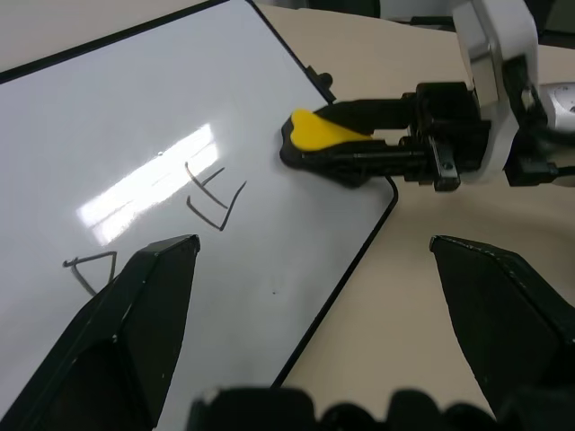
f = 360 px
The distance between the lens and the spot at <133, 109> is 20.3 cm.
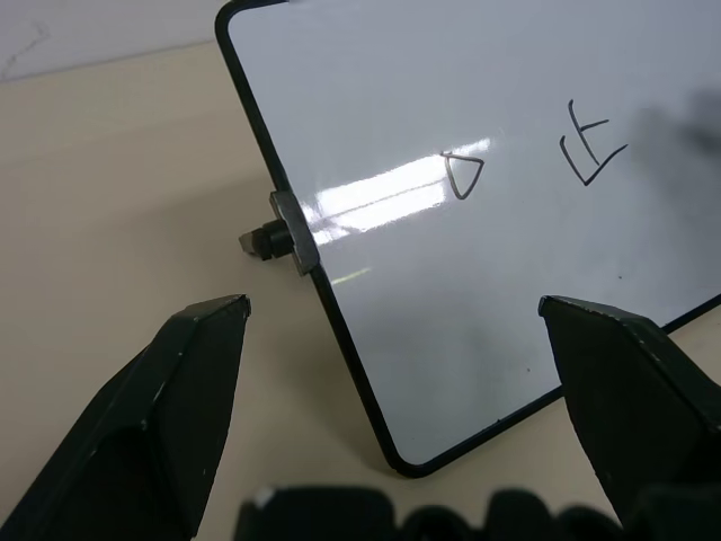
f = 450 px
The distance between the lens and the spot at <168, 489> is 6.4 cm.
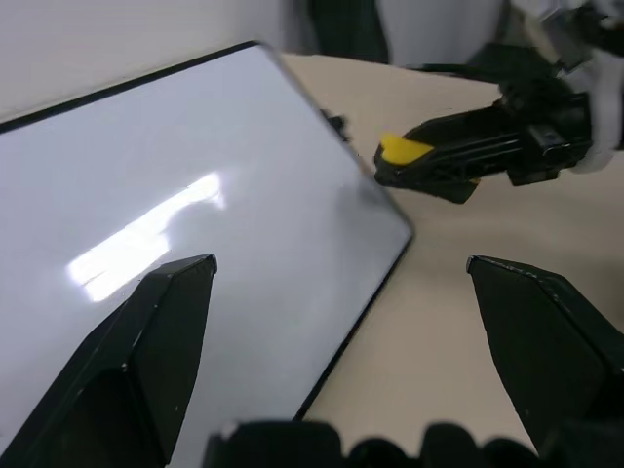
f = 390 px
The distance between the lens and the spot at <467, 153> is 21.8 cm.
